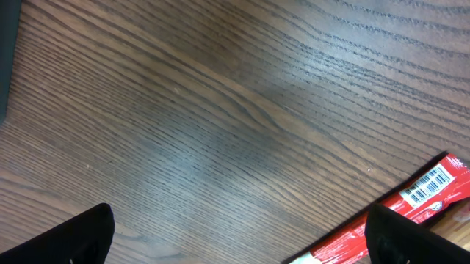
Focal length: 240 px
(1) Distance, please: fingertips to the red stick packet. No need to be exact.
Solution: roughly 16 centimetres
